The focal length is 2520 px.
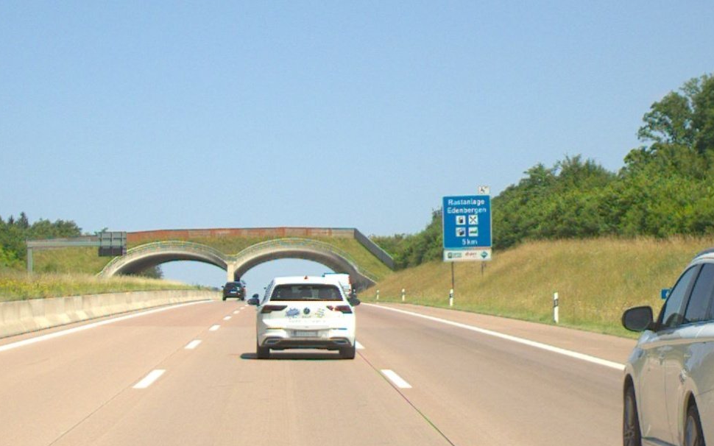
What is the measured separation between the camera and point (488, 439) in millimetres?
22418

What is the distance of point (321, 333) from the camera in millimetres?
41769

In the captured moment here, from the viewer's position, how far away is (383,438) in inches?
876

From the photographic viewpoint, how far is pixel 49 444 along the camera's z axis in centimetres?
2136

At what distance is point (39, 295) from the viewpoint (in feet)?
210

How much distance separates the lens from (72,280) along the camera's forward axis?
248 feet
